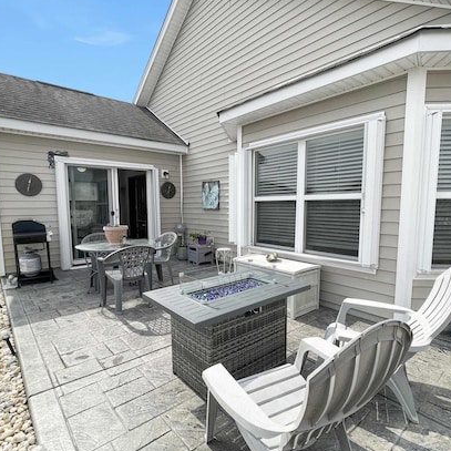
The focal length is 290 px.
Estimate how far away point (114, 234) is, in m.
4.418
